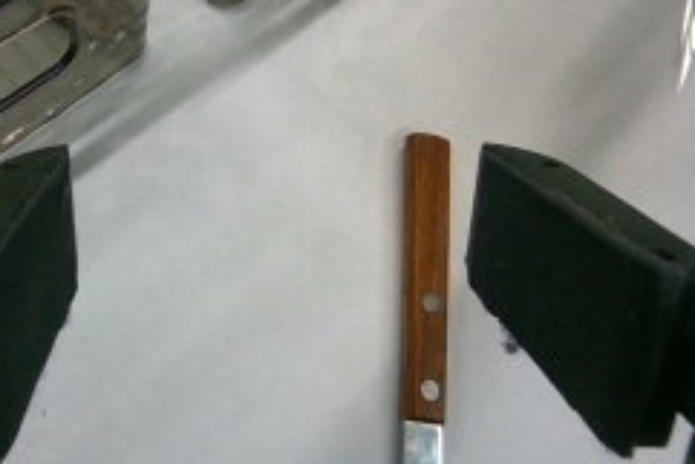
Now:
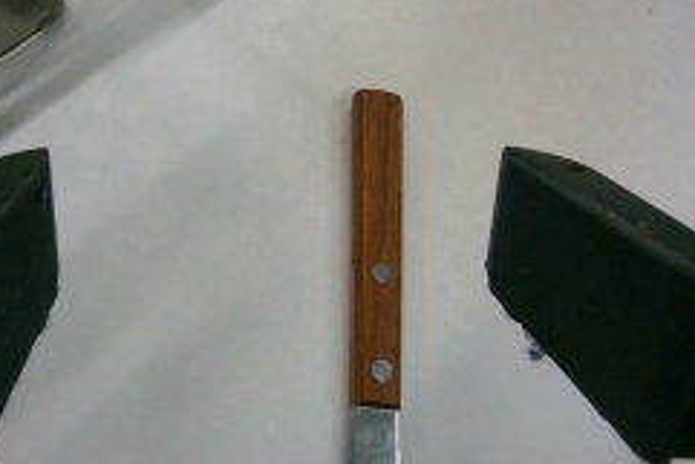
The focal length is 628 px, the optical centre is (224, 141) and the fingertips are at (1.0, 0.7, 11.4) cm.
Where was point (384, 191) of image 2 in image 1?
[434, 229]
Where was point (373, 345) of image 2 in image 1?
[423, 368]
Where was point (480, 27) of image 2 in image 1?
[519, 74]
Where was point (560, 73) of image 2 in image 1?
[591, 119]
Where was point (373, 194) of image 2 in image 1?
[424, 231]
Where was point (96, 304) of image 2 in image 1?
[177, 322]
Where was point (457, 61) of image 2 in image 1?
[498, 106]
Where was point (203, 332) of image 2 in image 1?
[270, 350]
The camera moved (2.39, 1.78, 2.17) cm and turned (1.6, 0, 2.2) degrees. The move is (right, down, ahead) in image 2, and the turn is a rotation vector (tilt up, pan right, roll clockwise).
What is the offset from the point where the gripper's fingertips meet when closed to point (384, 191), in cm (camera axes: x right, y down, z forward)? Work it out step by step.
In image 1: (434, 229)
Lens distortion: small
Without the rotation = (434, 229) rotated by (-1.6, 0, -2.2) degrees = (438, 239)
Shift in x = 438 − 384 = 54 px
Pixels from centre = 438 − 224 = 214 px
Depth = (focal length × move right − pixels from centre × move ahead) ÷ shift = (628 × 2.39 − 214 × 2.17) ÷ 54 = (1500.92 − 464.38) ÷ 54 = 1036.54 ÷ 54 = 19.2 cm
Right of the camera = (x − centre x) × depth ÷ focal length = (384 − 224) × 19.2 ÷ 628 = 4.9 cm
Down from the camera = (y − centre y) × depth ÷ focal length = (191 − 141) × 19.2 ÷ 628 = 1.5 cm
Offset = (right, down, depth) − fingertips = (4.9, 1.5, 19.2) − (1.0, 0.7, 11.4) = (3.9, 0.8, 7.8) cm
If I closed now, would that point be between the fingertips? no
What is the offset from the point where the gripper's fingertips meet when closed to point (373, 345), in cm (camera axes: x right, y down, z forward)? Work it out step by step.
In image 1: (423, 368)
Lens distortion: small
Without the rotation = (423, 368) rotated by (-1.6, 0, -2.2) degrees = (434, 380)
Shift in x = 434 − 373 = 61 px
Pixels from centre = 434 − 224 = 210 px
Depth = (focal length × move right − pixels from centre × move ahead) ÷ shift = (628 × 2.39 − 210 × 2.17) ÷ 61 = (1500.92 − 455.7) ÷ 61 = 1045.22 ÷ 61 = 17.1 cm
Right of the camera = (x − centre x) × depth ÷ focal length = (373 − 224) × 17.1 ÷ 628 = 4.1 cm
Down from the camera = (y − centre y) × depth ÷ focal length = (345 − 141) × 17.1 ÷ 628 = 5.6 cm
Offset = (right, down, depth) − fingertips = (4.1, 5.6, 17.1) − (1.0, 0.7, 11.4) = (3.1, 4.9, 5.7) cm
If I closed now, would that point be between the fingertips? no
